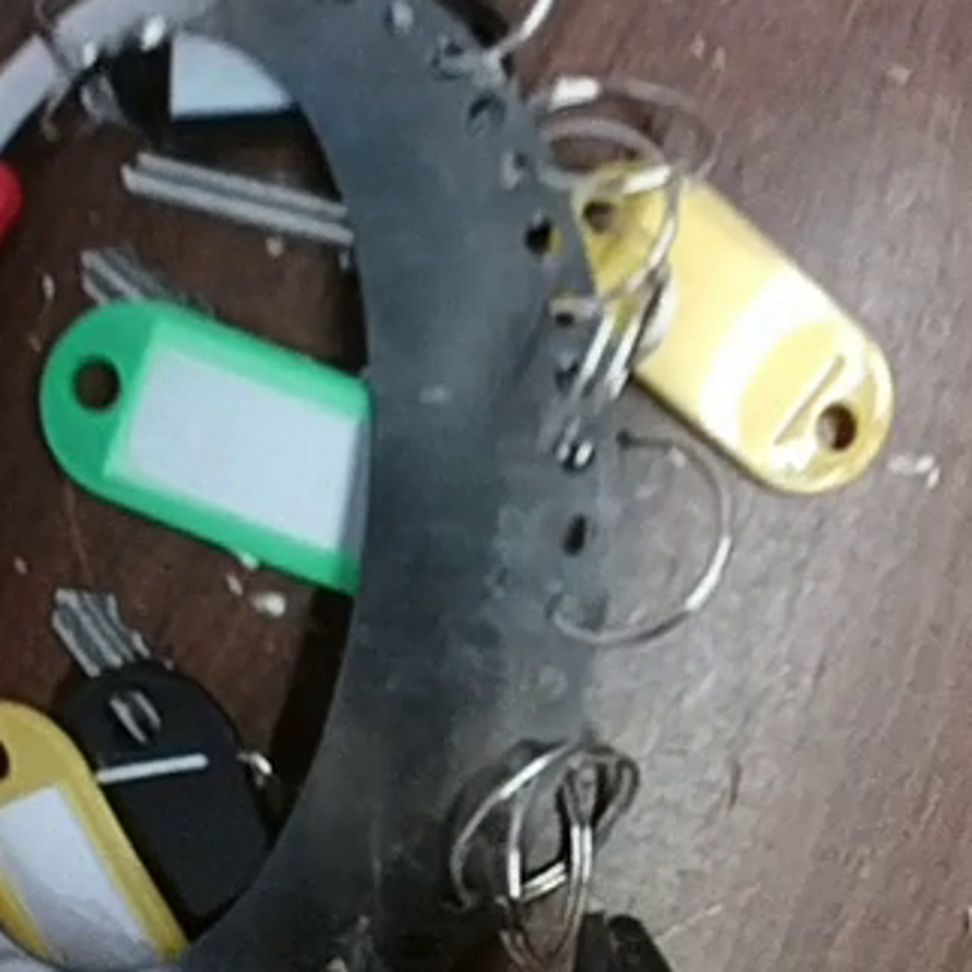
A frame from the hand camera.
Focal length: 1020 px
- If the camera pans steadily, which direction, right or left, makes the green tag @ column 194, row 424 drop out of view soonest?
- right
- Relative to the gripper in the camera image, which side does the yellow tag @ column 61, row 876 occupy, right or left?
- left
